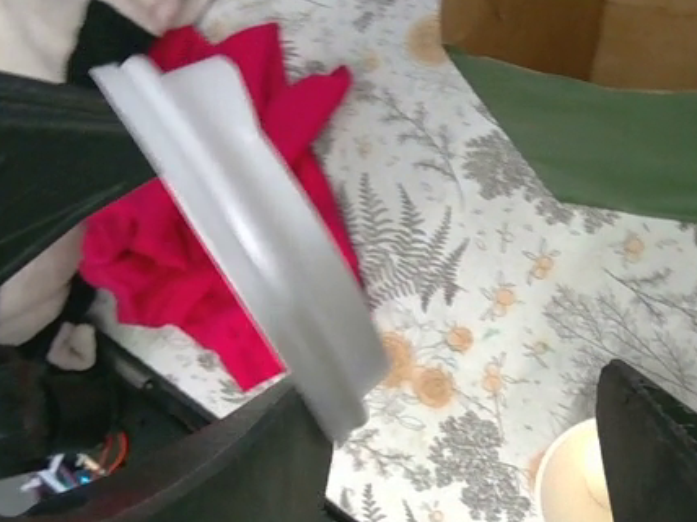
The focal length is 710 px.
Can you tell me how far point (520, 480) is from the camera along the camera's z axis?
0.462 metres

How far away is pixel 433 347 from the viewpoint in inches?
19.69

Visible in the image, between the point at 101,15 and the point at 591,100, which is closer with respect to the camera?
the point at 591,100

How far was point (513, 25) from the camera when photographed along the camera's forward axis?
0.287 m

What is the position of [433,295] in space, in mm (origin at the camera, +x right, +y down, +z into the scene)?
(63, 25, 504)

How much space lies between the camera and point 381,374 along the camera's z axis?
5.24 inches

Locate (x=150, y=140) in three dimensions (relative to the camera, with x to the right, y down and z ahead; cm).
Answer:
(-3.0, -1.9, 11.8)

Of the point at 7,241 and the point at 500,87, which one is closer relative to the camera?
the point at 7,241

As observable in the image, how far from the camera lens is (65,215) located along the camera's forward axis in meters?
0.180

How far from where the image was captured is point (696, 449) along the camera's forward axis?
0.287 ft

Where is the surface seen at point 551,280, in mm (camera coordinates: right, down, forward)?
(139, 13, 466)

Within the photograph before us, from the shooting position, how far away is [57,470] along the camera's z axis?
644mm

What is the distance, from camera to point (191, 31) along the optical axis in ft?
1.997

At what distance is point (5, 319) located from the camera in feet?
1.853

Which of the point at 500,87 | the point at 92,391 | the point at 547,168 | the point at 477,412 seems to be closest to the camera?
the point at 500,87

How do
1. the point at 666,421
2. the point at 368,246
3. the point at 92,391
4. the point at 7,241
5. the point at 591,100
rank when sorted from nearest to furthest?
the point at 666,421, the point at 7,241, the point at 591,100, the point at 368,246, the point at 92,391

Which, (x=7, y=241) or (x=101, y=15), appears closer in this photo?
(x=7, y=241)

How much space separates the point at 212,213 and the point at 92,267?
47.1 cm

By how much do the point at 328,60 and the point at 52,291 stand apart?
280mm

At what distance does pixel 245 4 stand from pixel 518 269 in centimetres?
31.8

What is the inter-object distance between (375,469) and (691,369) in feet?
0.765

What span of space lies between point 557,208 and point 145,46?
34.2 centimetres

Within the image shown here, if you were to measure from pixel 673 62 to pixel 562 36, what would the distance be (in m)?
0.123
